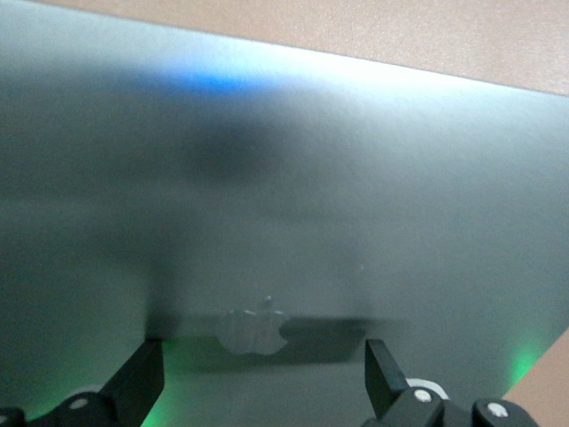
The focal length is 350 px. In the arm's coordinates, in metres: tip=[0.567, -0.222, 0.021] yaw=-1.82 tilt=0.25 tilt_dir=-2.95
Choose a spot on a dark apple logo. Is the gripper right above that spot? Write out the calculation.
Dark apple logo: at (253, 328)
Going straight down, the gripper lands at: (265, 342)
Error right in the image ≈ -0.005 m
Error up in the image ≈ 0.009 m
Image right, in the arm's axes = (cos(yaw), sin(yaw)) = (cos(-1.82), sin(-1.82)) = (-0.247, -0.969)
Image up, in the arm's axes = (-sin(yaw), cos(yaw)) = (0.969, -0.247)
Move = error right · image right + error up · image up = -0.005 · (-0.247, -0.969) + 0.009 · (0.969, -0.247) = (0.010, 0.003) m
Goal = tip + move = (0.567, -0.222) + (0.010, 0.003) = (0.577, -0.219) m
Distance to move = √(0.010² + 0.003²) = 0.010 m
Lined up (within 0.02 m)? 0.010 < 0.02, so yes
